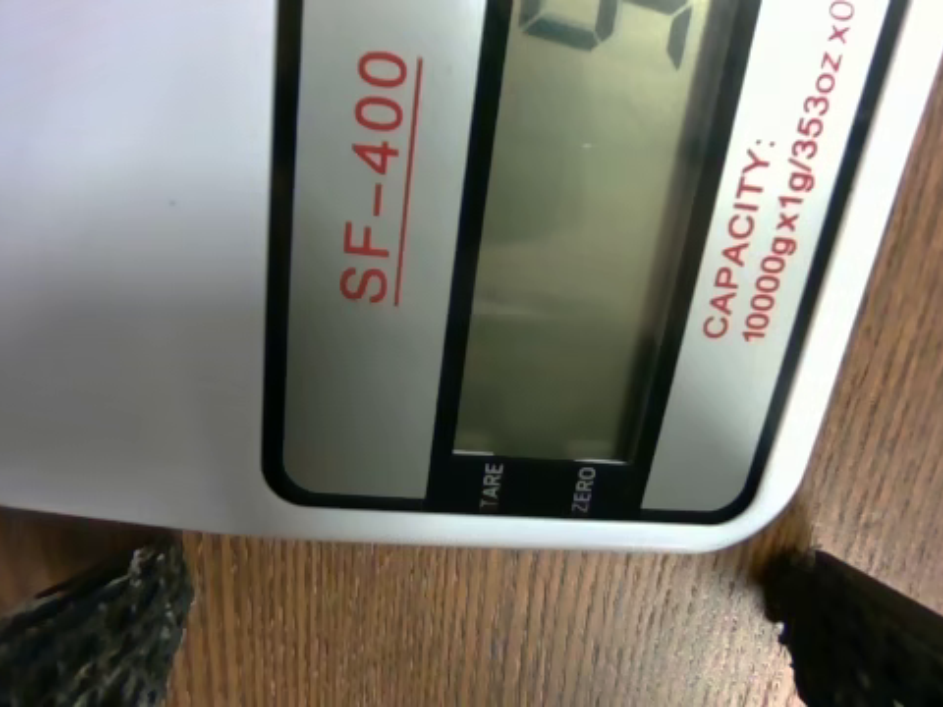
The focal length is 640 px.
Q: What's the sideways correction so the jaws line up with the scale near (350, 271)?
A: Roughly 1.3 cm left.
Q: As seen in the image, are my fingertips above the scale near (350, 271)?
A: No.
